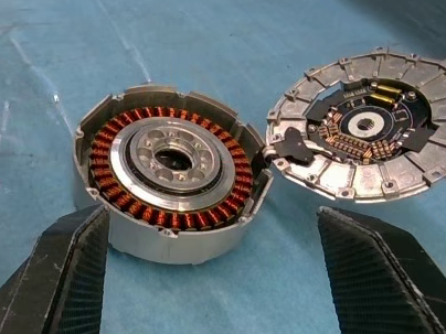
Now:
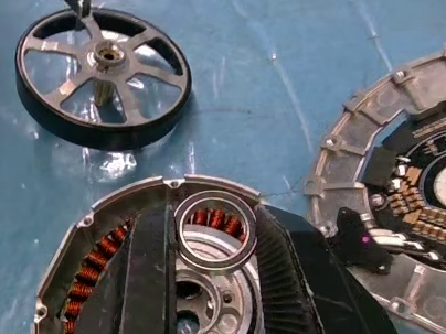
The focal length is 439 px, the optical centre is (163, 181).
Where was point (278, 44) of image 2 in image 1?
[61, 89]
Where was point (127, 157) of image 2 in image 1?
out of view
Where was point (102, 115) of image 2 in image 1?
out of view
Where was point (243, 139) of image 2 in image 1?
[26, 182]
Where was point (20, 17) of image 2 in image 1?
out of view
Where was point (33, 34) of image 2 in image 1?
out of view
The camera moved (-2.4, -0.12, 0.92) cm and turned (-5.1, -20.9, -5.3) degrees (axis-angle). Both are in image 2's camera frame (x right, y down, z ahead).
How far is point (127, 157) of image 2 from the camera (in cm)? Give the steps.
Same point in image 1: out of view, so can't triangulate
Depth ≈ 20.6 cm
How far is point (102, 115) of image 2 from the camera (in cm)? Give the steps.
Same point in image 1: out of view, so can't triangulate
Depth ≈ 20.9 cm
